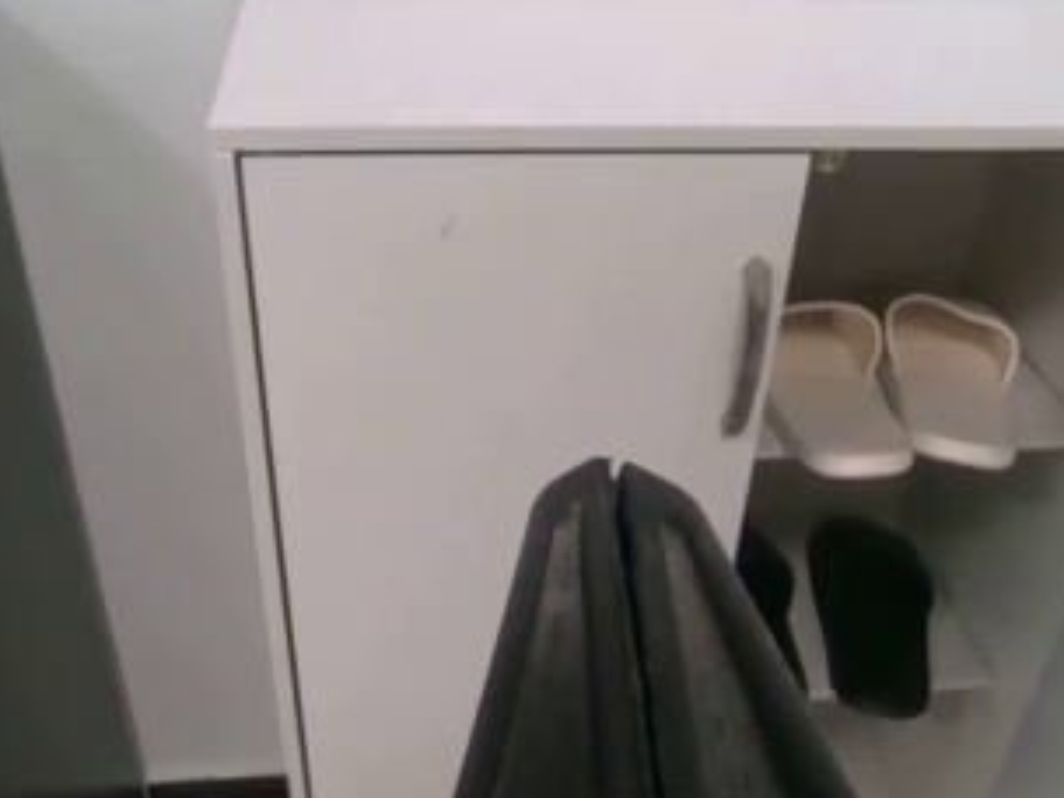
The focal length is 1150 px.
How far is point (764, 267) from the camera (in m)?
0.578
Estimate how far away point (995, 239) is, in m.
0.837
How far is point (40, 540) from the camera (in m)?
0.838
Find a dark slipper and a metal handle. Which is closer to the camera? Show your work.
Dark slipper: at (869, 575), depth ≈ 91.4 cm
Metal handle: at (754, 271), depth ≈ 57.9 cm
Comparison: 57.9 < 91.4
Answer: metal handle
